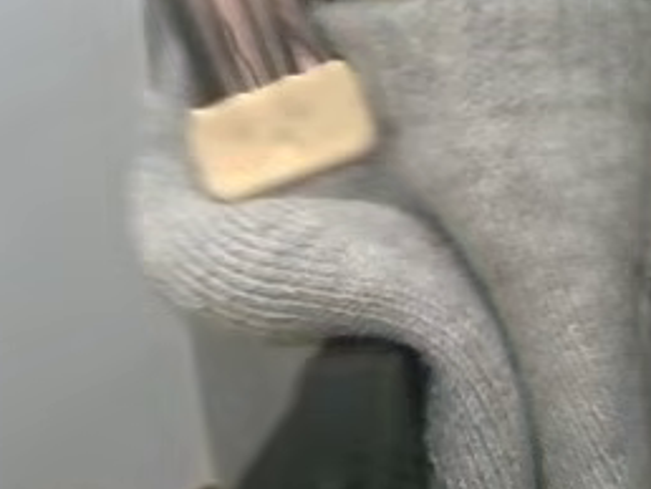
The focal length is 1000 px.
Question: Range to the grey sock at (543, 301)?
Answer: approx. 9.4 centimeters

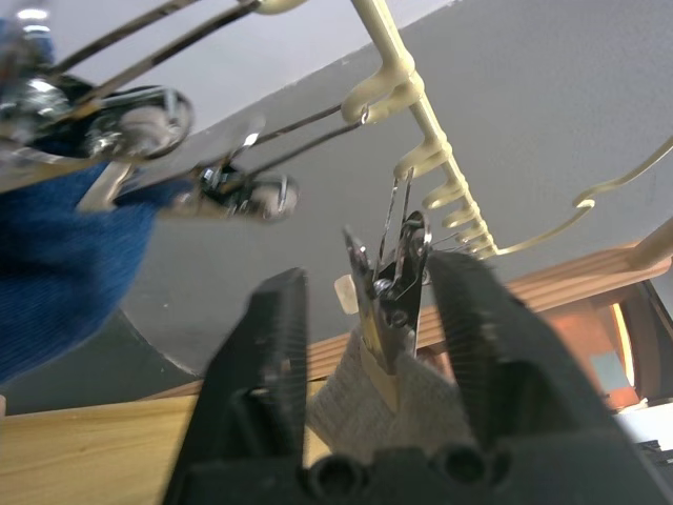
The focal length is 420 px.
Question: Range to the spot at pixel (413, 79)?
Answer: approx. 14.6 centimeters

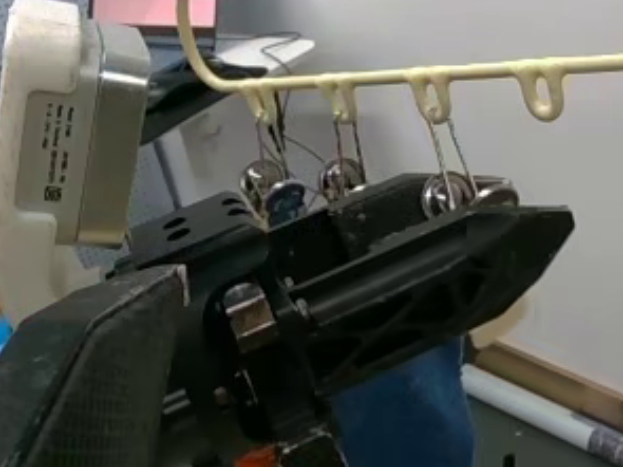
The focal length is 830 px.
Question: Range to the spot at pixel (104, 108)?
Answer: approx. 17.3 centimeters

